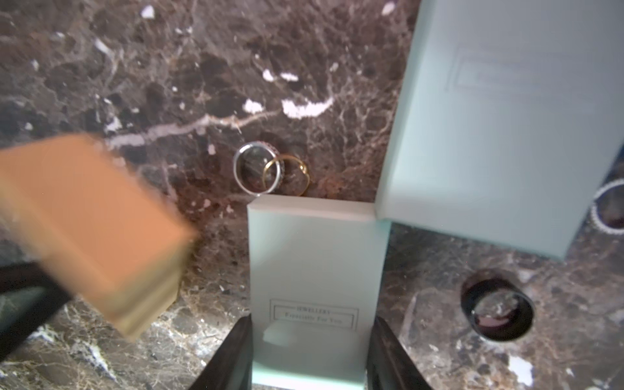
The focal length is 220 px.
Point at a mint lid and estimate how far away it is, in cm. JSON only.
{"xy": [317, 257], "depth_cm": 8.0}
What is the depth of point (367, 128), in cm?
8.9
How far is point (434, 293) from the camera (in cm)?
9.7
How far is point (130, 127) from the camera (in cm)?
10.8
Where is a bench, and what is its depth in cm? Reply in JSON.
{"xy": [135, 67], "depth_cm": 10.1}
